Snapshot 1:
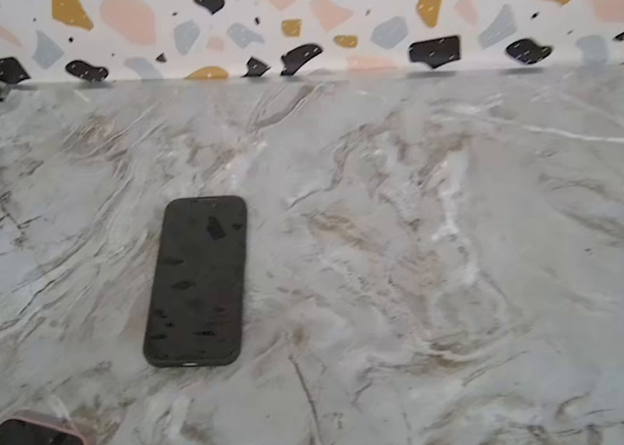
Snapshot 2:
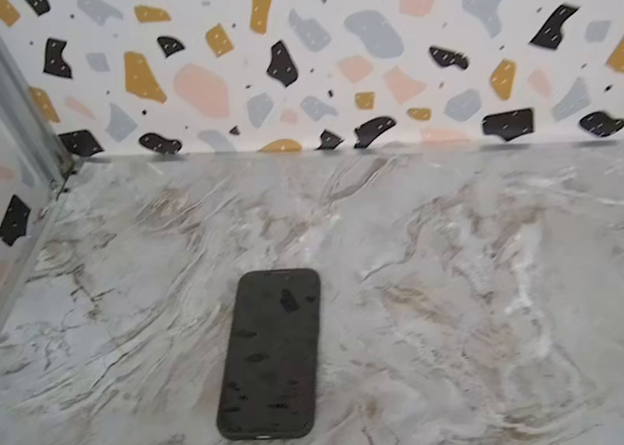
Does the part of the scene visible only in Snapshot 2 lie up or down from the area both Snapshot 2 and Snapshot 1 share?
up
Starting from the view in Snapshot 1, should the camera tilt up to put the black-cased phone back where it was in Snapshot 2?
yes
